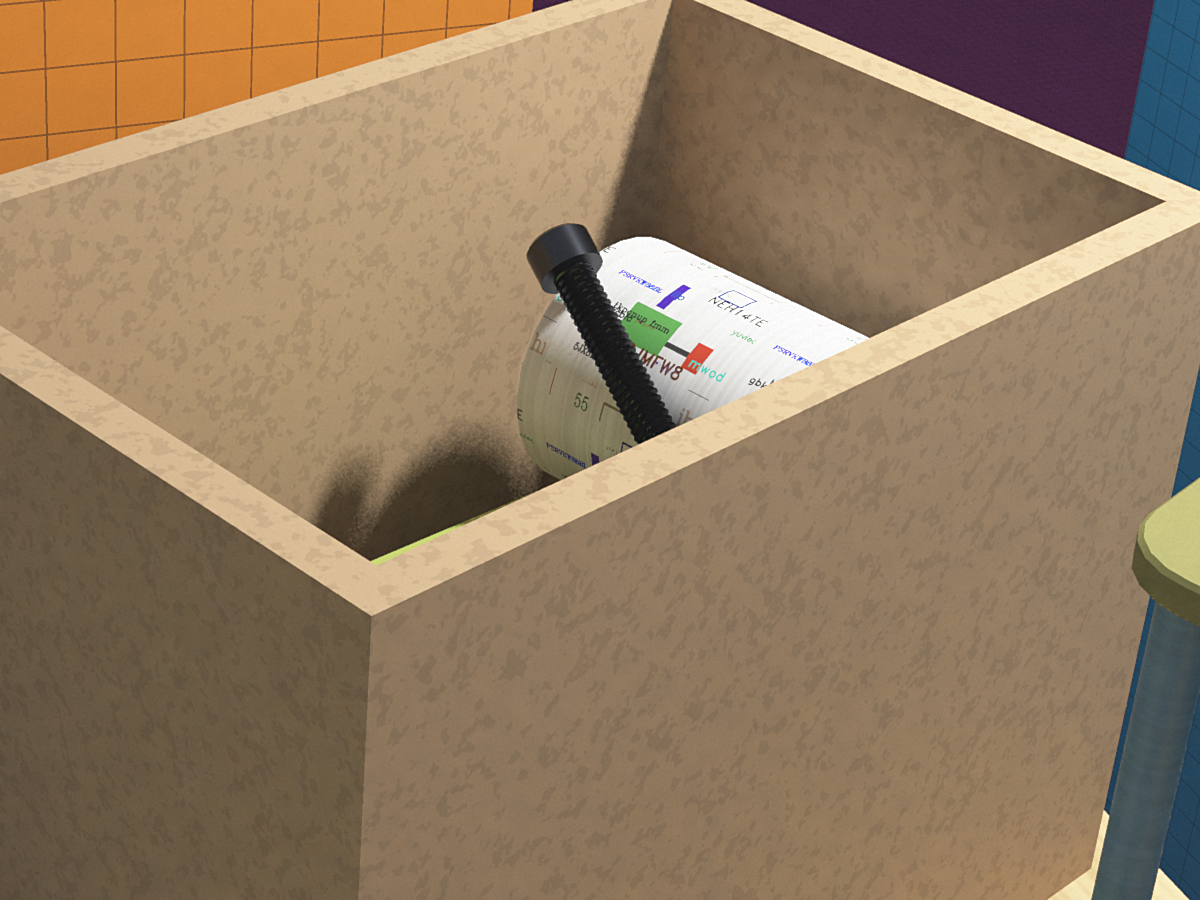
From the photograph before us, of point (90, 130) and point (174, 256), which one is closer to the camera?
point (174, 256)

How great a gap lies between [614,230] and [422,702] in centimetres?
32.0

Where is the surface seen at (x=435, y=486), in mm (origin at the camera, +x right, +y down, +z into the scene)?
(-49, 11, 844)

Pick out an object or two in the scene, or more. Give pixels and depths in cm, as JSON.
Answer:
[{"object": "bolt", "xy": [599, 325], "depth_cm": 75.8}]

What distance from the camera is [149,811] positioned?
0.62 m

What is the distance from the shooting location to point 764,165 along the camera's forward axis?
0.83 meters

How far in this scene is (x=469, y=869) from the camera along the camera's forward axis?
1.960 feet

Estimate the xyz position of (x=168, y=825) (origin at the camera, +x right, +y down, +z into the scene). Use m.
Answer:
(-0.095, 0.082, 0.617)

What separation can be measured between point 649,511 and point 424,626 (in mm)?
64

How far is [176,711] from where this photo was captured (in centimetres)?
59.9

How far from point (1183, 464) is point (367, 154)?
0.61 metres

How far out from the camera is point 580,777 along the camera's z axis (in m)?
0.61

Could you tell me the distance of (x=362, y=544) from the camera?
0.83 meters

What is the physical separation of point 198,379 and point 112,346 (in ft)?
0.11

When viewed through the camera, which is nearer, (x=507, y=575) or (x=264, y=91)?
(x=507, y=575)

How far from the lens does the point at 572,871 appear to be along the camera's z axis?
62.8cm

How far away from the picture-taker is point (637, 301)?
0.77 meters
